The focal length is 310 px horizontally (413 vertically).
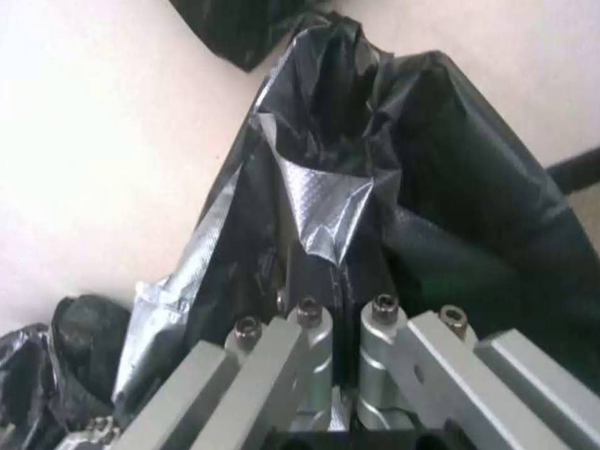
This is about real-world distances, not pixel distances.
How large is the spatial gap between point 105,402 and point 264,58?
0.52m

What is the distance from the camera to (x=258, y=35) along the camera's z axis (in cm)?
36.3

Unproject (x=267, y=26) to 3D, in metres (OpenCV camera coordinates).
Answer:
(-0.038, -0.174, 0.357)

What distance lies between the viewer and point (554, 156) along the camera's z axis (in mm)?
455

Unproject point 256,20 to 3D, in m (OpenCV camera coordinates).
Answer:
(-0.050, -0.178, 0.353)

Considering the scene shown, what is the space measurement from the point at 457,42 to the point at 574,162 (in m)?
0.25

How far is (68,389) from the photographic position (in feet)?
1.70

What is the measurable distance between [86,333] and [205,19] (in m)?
0.47

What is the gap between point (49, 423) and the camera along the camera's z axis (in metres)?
0.59

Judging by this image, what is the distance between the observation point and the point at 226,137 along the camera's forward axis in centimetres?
44.8

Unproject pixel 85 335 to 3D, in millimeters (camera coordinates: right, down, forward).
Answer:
(-387, 150, 551)

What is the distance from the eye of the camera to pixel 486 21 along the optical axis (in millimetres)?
360

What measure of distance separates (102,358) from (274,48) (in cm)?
50.5

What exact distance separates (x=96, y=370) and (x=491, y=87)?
712mm

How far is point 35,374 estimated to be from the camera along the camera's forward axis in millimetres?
607

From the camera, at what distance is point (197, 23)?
0.35 m

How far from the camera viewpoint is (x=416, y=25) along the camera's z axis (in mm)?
372

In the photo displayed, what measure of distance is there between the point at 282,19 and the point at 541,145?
0.40 metres
